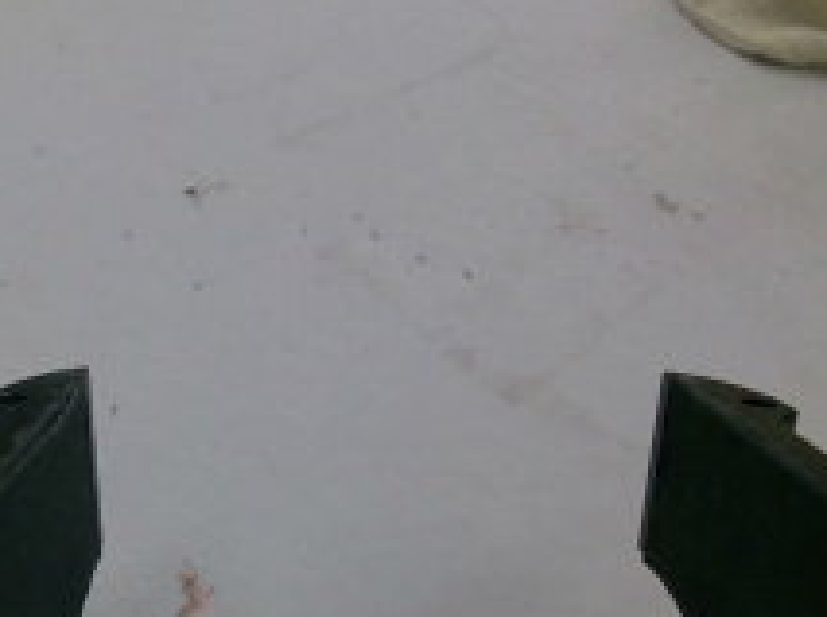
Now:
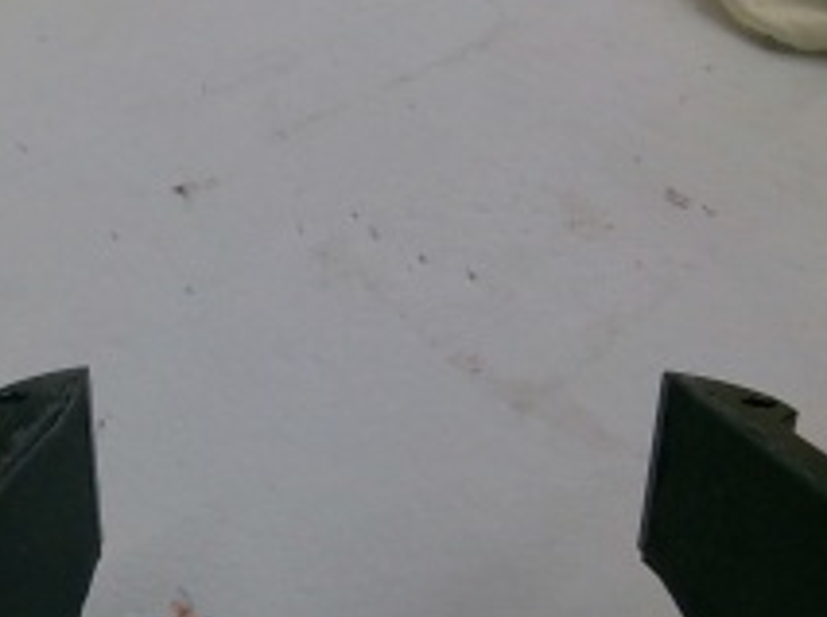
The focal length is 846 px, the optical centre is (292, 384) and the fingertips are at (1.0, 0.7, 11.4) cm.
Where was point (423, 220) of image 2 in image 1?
[422, 222]
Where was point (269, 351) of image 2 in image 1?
[273, 343]
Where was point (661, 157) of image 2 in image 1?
[652, 164]
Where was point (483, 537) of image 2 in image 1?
[473, 518]
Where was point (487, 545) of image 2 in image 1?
[477, 525]
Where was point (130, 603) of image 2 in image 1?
[138, 573]
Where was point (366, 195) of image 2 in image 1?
[368, 199]
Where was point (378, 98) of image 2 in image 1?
[381, 107]
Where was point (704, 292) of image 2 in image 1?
[691, 293]
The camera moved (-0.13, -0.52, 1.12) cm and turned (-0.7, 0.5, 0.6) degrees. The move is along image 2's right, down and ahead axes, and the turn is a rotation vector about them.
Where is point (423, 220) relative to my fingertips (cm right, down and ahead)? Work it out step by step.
Same point in image 1: (422, 222)
Lens distortion: small
With the camera's turn undone = (422, 222) rotated by (0.7, -0.5, -0.6) degrees = (413, 210)
Parallax in x = 413 − 423 = -10 px
Pixels from centre = 413 − 292 = 121 px
Depth = (focal length × move right − pixels from centre × move ahead) / parallax = (846 × (-0.13) − 121 × 1.12) / (-10) = (-109.98 − 135.52) / (-10) = -245.5 / (-10) = 24.6 cm
Right of the camera = (x − centre x) × depth / focal length = (423 − 292) × 24.6 / 846 = 3.8 cm
Down from the camera = (y − centre y) × depth / focal length = (220 − 384) × 24.6 / 846 = -4.8 cm
Offset = (right, down, depth) − fingertips = (3.8, -4.8, 24.6) − (1.0, 0.7, 11.4) = (2.8, -5.5, 13.2) cm
Would the fingertips close on that exact spot? no
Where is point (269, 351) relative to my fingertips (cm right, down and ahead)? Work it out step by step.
Same point in image 1: (273, 343)
Lens distortion: small
With the camera's turn undone = (273, 343) rotated by (0.7, -0.5, -0.6) degrees = (265, 333)
Parallax in y = 333 − 351 = -18 px
Pixels from centre = 333 − 384 = -51 px
Depth = (focal length × move down − pixels from centre × move ahead) / parallax = (846 × (-0.52) − (-51) × 1.12) / (-18) = (-439.92 − (-57.12)) / (-18) = -382.8 / (-18) = 21.3 cm
Right of the camera = (x − centre x) × depth / focal length = (269 − 292) × 21.3 / 846 = -0.6 cm
Down from the camera = (y − centre y) × depth / focal length = (351 − 384) × 21.3 / 846 = -0.8 cm
Offset = (right, down, depth) − fingertips = (-0.6, -0.8, 21.3) − (1.0, 0.7, 11.4) = (-1.6, -1.5, 9.9) cm
Would the fingertips close on that exact spot? no
